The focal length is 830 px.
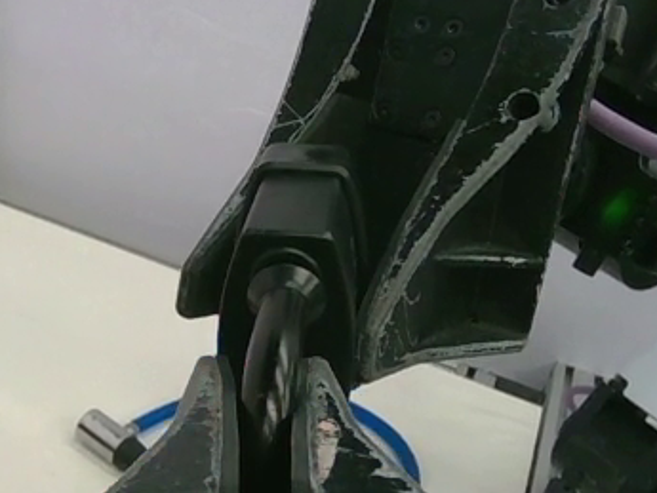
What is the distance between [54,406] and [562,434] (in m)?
0.374

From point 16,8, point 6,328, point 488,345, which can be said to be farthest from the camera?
point 16,8

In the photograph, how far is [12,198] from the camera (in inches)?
39.92

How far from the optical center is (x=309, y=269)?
5.65 inches

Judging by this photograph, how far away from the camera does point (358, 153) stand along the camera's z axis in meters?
0.235

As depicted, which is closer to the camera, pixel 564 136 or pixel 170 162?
pixel 564 136

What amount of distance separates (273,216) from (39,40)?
87.3 centimetres

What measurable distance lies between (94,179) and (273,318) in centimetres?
88.2

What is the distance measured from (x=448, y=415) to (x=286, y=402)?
2.104 ft

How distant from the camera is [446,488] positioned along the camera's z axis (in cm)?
64.4

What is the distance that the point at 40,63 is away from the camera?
93.5cm

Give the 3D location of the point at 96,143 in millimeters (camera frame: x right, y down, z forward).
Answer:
(-272, -119, 947)

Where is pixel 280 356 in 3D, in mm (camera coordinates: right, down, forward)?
(-8, 17, 128)

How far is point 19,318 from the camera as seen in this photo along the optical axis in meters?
0.716

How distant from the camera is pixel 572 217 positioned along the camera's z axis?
1.109ft

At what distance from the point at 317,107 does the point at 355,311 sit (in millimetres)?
72

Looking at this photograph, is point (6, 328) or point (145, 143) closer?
point (6, 328)

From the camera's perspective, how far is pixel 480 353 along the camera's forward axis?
21.5 centimetres

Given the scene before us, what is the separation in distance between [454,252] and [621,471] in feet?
1.162

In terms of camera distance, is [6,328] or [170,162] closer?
[6,328]

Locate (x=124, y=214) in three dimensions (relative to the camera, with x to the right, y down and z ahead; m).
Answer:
(-0.243, -0.038, 0.967)

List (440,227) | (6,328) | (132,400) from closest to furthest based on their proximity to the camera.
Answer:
1. (440,227)
2. (132,400)
3. (6,328)

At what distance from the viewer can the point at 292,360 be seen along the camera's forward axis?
130 mm
